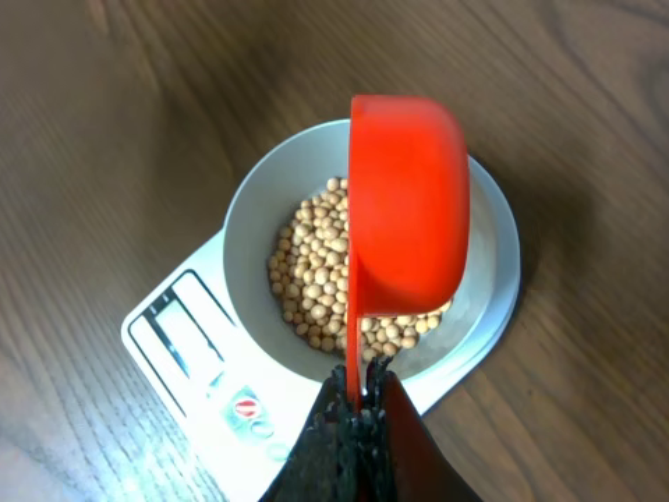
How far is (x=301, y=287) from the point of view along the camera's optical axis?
23.1cm

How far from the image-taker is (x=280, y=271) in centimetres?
23.5

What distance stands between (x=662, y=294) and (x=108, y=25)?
42.3 cm

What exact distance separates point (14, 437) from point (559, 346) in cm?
33.2

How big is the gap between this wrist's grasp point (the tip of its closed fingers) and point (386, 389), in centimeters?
1.8

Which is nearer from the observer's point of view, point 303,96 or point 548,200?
point 548,200

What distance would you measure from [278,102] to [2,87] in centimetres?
21.8

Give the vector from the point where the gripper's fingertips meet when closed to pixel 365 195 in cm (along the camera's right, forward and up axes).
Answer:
(0.4, 0.0, 4.6)

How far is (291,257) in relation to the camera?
0.774 feet

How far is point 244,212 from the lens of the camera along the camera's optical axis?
0.212 metres

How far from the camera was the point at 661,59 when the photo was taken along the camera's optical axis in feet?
0.930

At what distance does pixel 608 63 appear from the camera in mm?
288

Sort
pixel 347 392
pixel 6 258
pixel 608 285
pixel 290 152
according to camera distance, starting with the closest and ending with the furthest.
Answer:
pixel 347 392 → pixel 290 152 → pixel 608 285 → pixel 6 258

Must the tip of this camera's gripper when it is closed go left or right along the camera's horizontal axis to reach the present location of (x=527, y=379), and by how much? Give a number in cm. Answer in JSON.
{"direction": "right", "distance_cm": 10.6}

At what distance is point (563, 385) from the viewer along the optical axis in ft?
0.810

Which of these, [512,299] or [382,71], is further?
[382,71]

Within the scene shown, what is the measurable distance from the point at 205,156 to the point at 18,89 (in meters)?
0.165

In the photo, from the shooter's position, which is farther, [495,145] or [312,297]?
[495,145]

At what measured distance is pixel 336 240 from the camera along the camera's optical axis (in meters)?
0.230

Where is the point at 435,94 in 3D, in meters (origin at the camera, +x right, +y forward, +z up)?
(0.068, 0.299, 0.105)

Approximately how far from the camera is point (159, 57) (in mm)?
335

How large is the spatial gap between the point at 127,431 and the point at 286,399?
0.107 metres

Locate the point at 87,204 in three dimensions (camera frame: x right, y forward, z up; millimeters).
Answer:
(-170, 315, 32)

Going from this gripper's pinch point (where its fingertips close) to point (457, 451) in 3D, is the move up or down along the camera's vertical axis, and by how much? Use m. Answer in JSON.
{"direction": "down", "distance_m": 0.076}

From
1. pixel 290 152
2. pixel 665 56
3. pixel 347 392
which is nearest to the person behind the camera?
pixel 347 392

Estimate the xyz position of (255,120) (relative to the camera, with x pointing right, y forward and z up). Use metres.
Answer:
(-0.054, 0.312, 0.090)

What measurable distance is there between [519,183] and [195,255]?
202 millimetres
